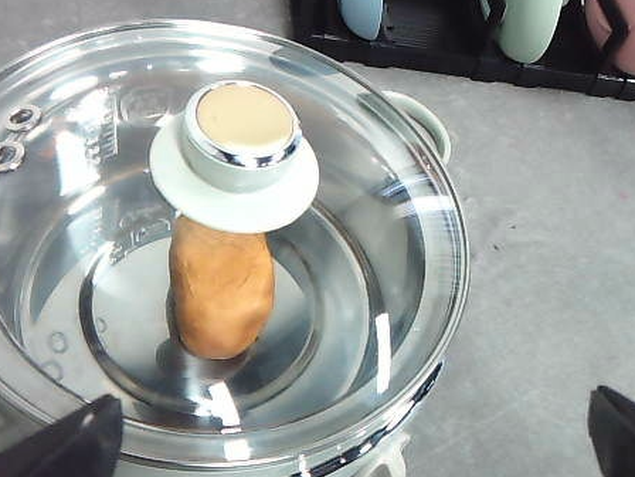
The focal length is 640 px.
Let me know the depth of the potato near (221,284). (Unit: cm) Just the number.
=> 32.3
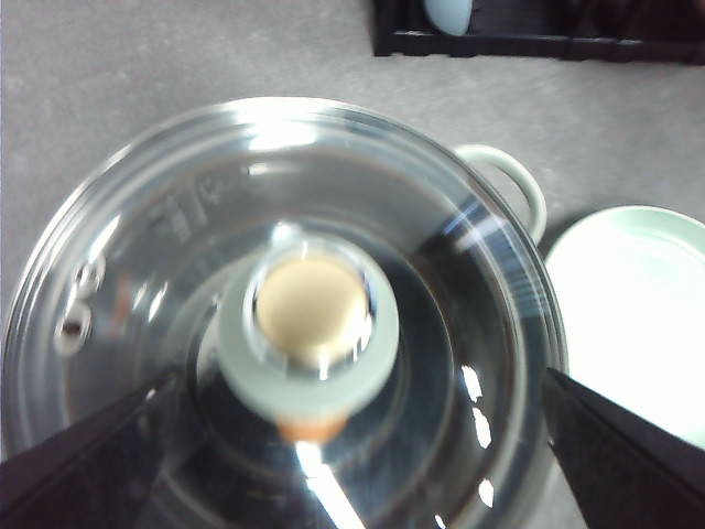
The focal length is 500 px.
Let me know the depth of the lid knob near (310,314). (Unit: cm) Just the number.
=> 17.1
